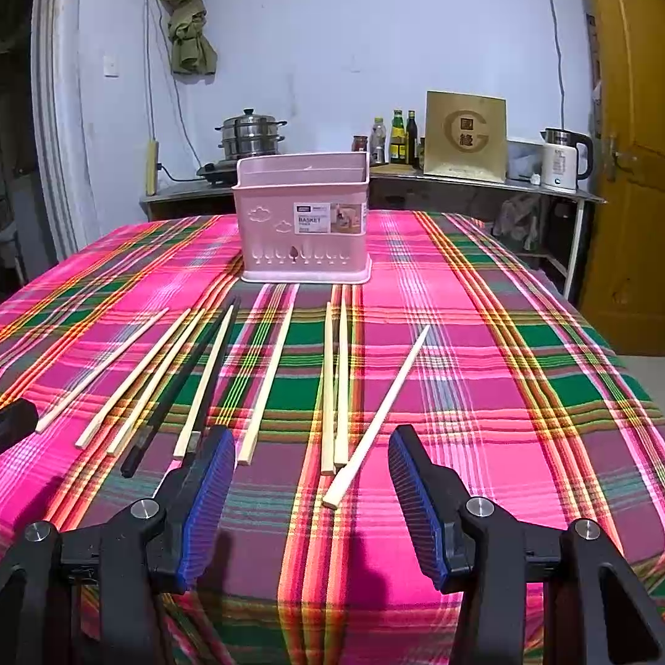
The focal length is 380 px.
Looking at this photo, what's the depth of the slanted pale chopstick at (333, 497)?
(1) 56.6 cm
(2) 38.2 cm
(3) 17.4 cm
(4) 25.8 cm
(3) 17.4 cm

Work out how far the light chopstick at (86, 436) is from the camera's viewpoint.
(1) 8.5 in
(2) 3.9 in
(1) 8.5 in

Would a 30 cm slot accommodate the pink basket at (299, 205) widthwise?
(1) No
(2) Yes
(2) Yes

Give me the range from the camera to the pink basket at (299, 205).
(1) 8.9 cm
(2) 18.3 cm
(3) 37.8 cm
(3) 37.8 cm

